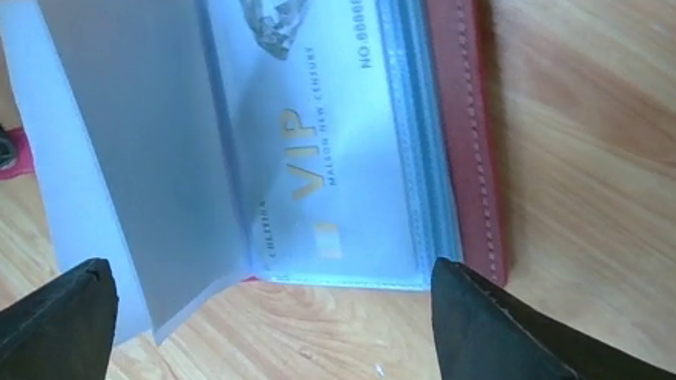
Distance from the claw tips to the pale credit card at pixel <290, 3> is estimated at 0.075 m.
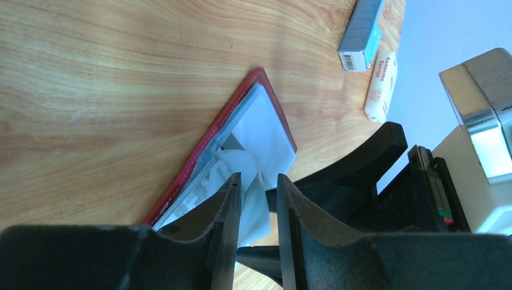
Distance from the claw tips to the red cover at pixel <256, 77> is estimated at 0.083 m.
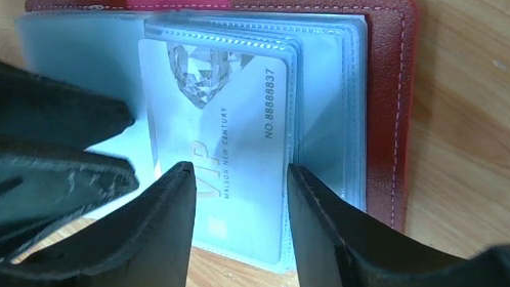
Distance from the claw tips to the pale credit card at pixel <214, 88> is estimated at 0.029 m.
